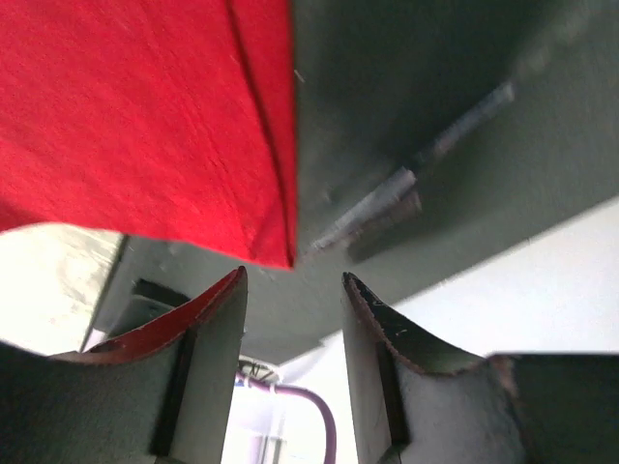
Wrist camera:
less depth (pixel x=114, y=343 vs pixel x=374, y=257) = pixel x=114, y=343
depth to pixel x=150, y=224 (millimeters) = 161
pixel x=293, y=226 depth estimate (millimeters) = 148
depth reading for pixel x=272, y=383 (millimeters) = 334
